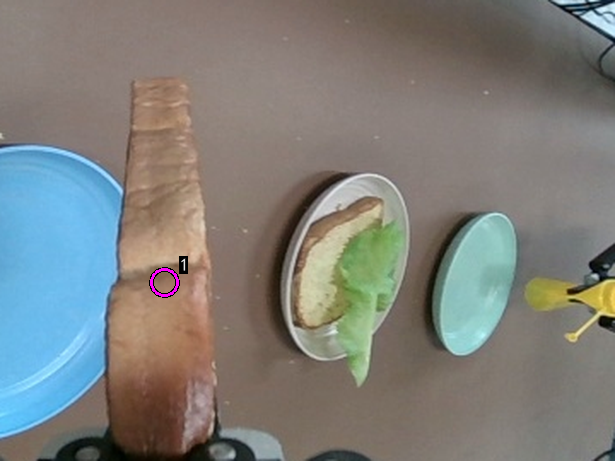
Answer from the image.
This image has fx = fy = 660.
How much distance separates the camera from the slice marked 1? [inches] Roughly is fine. about 5 inches
